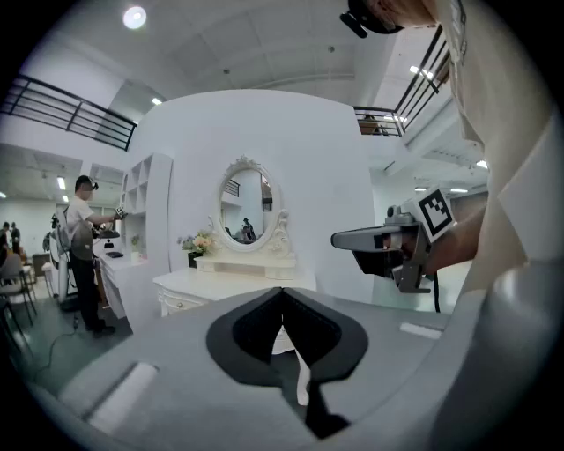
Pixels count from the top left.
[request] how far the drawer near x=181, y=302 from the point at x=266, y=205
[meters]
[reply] That's roughly 0.833 m.
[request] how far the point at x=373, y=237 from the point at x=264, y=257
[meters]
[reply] That's roughly 0.833 m.
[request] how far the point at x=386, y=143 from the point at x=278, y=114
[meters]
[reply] That's roughly 3.355 m.
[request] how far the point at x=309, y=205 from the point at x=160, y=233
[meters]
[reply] That's roughly 1.541 m.
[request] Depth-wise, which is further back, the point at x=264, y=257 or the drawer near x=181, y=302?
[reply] The point at x=264, y=257 is further away.
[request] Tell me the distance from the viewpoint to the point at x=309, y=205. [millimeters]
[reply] Its depth is about 913 mm.
